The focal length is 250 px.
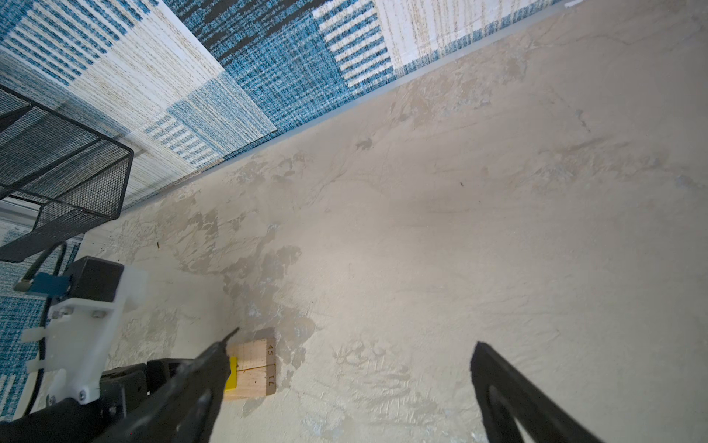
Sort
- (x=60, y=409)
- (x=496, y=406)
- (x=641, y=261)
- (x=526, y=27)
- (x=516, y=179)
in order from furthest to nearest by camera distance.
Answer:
1. (x=526, y=27)
2. (x=516, y=179)
3. (x=641, y=261)
4. (x=60, y=409)
5. (x=496, y=406)

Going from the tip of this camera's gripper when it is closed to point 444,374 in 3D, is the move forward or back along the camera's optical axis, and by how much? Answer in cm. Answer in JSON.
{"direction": "forward", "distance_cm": 10.8}

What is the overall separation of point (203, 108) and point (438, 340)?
0.439m

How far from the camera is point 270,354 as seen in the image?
26.6 centimetres

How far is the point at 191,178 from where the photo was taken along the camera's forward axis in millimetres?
487

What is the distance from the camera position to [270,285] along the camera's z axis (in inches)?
12.12

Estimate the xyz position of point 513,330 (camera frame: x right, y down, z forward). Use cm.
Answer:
(12.7, 8.1, 19.4)

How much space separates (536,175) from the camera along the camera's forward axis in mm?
225

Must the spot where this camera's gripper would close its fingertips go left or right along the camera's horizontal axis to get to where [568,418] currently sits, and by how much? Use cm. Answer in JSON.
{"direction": "right", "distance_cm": 5.5}

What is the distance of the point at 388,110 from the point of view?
327 mm

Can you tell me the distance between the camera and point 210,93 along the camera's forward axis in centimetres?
37.1

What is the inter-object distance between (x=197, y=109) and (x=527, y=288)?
478 millimetres

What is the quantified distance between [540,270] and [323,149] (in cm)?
27.8

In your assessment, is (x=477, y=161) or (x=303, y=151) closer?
(x=477, y=161)

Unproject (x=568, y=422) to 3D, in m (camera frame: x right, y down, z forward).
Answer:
(0.053, 0.046, 0.060)

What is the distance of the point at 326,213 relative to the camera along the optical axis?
1.020ft

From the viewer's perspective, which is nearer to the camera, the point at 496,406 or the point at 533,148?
the point at 496,406

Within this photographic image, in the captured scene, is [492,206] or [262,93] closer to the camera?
[492,206]

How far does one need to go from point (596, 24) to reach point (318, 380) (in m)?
0.434

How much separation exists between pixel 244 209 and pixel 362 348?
0.259m

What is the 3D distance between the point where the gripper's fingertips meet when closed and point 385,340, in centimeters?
15.0

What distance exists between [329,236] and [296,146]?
0.160m

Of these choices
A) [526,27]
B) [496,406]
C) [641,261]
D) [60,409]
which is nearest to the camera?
[496,406]

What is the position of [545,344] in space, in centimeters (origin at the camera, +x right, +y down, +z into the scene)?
(14.4, 8.6, 18.3)

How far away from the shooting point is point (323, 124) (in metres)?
0.375

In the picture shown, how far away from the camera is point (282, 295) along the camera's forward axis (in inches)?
11.65

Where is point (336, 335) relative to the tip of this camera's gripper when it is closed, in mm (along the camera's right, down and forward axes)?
(-13, 60, 157)
